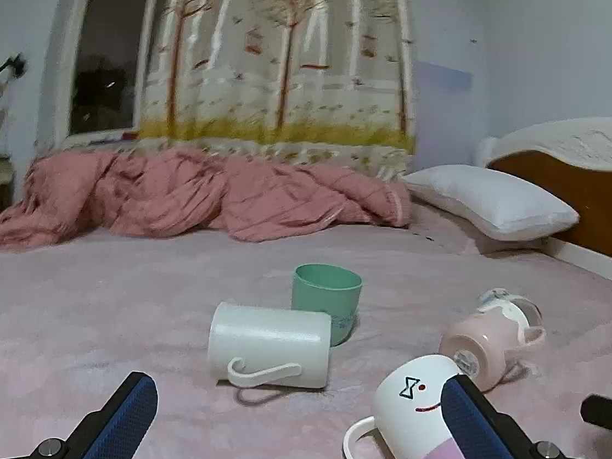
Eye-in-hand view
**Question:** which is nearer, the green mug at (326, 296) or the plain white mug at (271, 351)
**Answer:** The plain white mug.

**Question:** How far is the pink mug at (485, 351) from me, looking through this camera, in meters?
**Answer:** ~0.294 meters.

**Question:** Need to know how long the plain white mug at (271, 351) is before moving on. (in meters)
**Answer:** ~0.112 meters.

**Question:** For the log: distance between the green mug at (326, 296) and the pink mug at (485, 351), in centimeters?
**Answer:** ~19.5 centimeters.

